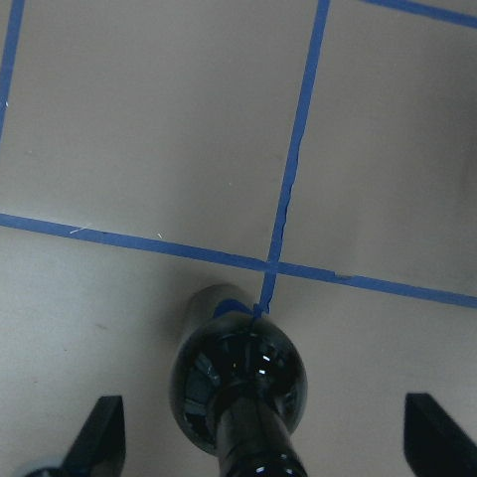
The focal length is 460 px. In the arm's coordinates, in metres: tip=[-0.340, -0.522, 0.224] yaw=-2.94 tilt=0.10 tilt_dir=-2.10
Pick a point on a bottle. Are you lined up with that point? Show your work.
Bottle: at (238, 377)
Going straight down, the gripper lands at: (242, 356)
Offset right in the picture ≈ -0.003 m
Offset up in the picture ≈ -0.009 m
Picture right, in the arm's axes = (cos(yaw), sin(yaw)) = (cos(-2.94), sin(-2.94)) = (-0.980, -0.200)
Picture up, in the arm's axes = (-sin(yaw), cos(yaw)) = (0.200, -0.980)
Move = offset right · picture right + offset up · picture up = -0.003 · (-0.980, -0.200) + (-0.009) · (0.200, -0.980) = (0.001, 0.009) m
Goal = tip + move = (-0.340, -0.522) + (0.001, 0.009) = (-0.339, -0.513) m
Length of the move = √(0.001² + 0.009²) = 0.009 m
Lined up (within 0.02 m)? 0.009 < 0.02, so yes
